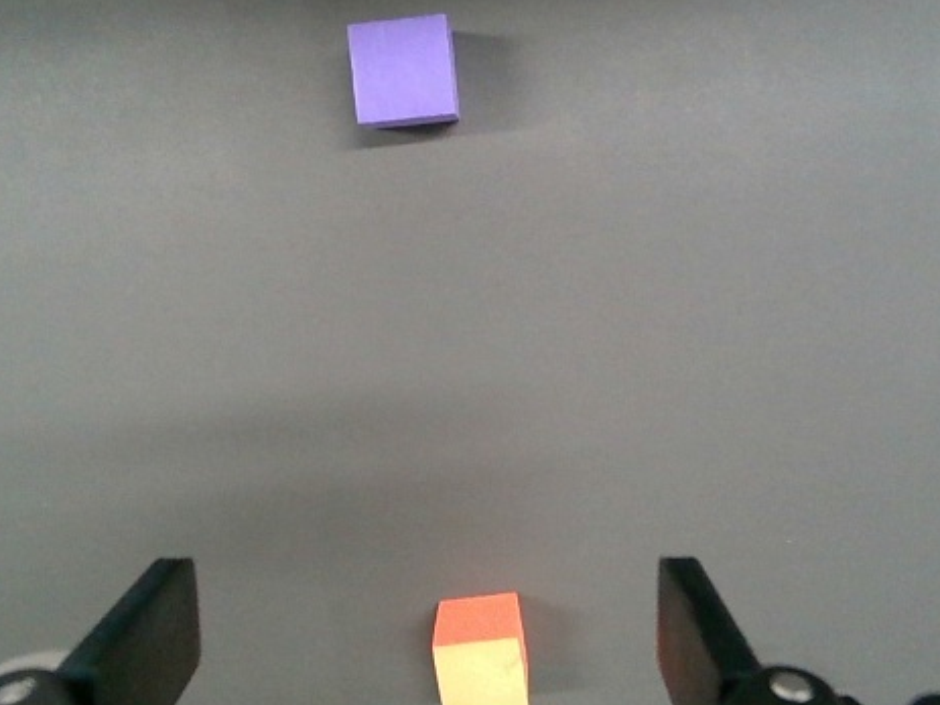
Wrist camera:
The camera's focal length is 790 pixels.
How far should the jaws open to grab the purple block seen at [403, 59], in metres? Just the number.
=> 0.062
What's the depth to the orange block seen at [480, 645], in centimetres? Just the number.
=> 54.1
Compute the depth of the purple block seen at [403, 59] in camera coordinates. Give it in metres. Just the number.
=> 0.486
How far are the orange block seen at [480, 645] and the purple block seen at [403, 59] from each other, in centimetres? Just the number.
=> 39.3
